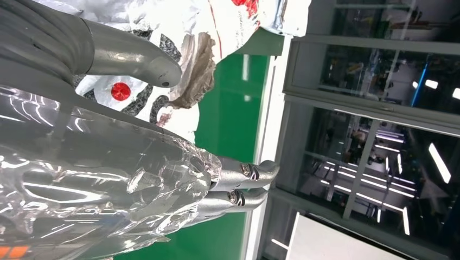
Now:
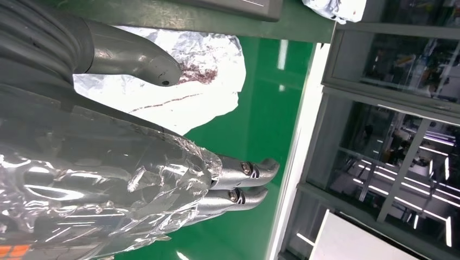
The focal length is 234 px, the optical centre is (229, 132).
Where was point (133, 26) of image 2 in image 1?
hidden
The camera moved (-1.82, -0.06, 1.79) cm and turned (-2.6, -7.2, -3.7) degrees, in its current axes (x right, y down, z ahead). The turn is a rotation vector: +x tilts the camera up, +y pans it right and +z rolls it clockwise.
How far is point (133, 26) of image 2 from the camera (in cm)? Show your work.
In image 1: hidden, so can't triangulate
Depth by eye ≈ 26.4 cm
